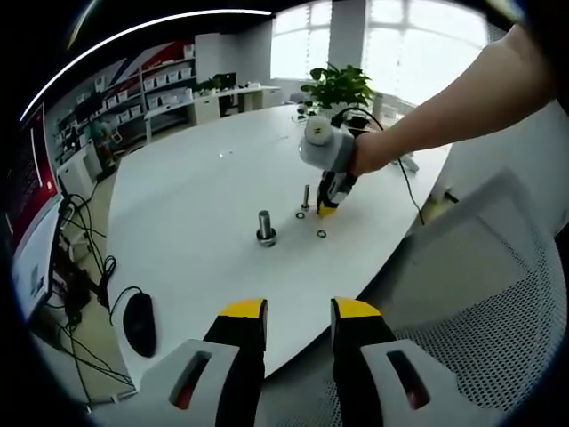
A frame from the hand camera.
Estimate depth: the potted plant seen at (x=337, y=87). -> 81.2cm.
The point at (x=304, y=167) or the small stud seen at (x=306, y=197): which one is farther away from the camera? -> The point at (x=304, y=167).
Report the point-to-point distance between the potted plant seen at (x=337, y=87) and the small stud seen at (x=306, y=197). -> 79.2cm.
